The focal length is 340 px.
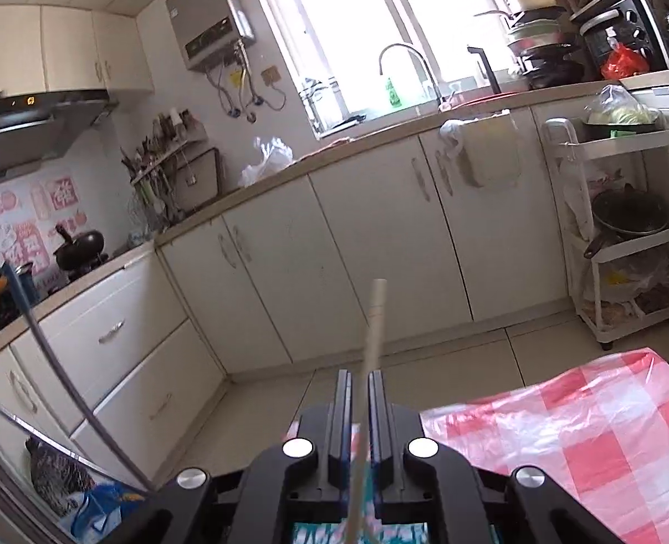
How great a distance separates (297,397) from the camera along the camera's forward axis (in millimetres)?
1250

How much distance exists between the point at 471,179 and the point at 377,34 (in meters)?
1.00

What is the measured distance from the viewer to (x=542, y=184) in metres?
0.89

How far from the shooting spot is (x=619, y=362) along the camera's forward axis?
27.4 cm

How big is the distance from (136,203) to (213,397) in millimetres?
1171

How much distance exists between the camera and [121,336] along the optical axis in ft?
3.41

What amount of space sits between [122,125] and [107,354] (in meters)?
1.42

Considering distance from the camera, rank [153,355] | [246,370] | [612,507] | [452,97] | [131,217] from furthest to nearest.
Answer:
[131,217] → [246,370] → [452,97] → [153,355] → [612,507]

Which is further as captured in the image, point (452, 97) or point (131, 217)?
point (131, 217)

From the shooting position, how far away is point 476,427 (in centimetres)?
31.3

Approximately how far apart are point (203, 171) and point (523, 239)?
1.50 meters

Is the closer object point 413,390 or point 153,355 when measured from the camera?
point 413,390

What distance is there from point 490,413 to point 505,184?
81.9 centimetres

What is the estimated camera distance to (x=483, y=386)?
3.009ft

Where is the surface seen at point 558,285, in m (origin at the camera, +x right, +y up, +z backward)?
(0.768, -0.033, -0.991)

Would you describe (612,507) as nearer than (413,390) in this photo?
Yes

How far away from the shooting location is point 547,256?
0.96 meters

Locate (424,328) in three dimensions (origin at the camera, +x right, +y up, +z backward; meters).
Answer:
(0.324, -0.201, -1.181)

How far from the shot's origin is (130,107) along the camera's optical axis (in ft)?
5.29

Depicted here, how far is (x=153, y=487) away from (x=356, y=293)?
0.89m

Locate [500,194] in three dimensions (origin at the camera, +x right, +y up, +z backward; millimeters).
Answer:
(504, 247, -940)

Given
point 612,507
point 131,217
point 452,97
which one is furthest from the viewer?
point 131,217

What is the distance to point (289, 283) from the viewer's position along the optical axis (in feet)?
4.06
